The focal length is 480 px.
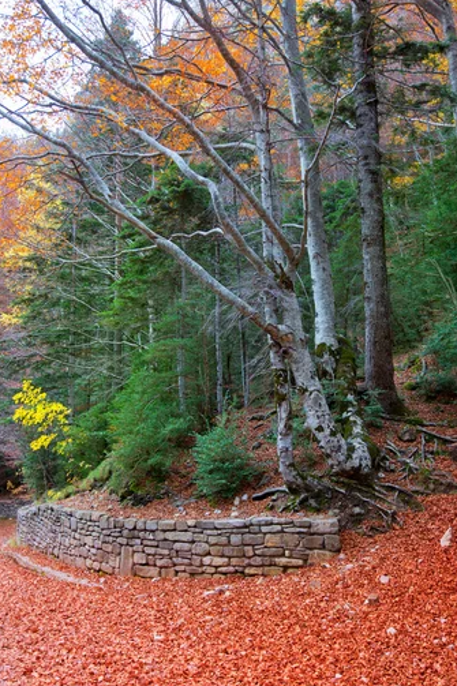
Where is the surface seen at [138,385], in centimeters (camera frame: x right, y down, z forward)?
(-148, 70, 807)

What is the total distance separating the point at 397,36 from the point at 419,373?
503 centimetres

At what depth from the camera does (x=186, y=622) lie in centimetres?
437

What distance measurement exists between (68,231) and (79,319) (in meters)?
2.46

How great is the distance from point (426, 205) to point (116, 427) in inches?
331

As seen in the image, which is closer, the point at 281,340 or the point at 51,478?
the point at 281,340

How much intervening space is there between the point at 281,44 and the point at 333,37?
1.84 m

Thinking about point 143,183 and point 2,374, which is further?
point 2,374

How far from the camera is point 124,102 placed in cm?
741

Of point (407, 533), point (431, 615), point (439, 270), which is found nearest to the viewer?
point (431, 615)

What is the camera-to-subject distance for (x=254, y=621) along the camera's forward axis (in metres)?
4.08

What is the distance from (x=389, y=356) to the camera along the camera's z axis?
6.63 meters

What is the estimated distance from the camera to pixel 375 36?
679cm

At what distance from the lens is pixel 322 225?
263 inches

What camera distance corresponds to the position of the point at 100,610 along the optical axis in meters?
5.15

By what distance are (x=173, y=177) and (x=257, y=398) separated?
4.55 metres

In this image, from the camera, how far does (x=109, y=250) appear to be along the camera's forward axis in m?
12.4

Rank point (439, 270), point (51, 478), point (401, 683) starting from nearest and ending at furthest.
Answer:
point (401, 683), point (439, 270), point (51, 478)

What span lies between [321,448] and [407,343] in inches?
238

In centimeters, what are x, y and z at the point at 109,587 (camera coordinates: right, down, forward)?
(-148, 304, 614)

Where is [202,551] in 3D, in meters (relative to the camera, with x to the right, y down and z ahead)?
(-0.30, 2.42, 5.66)

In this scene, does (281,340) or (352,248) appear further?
(352,248)

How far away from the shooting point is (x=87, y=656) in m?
3.84
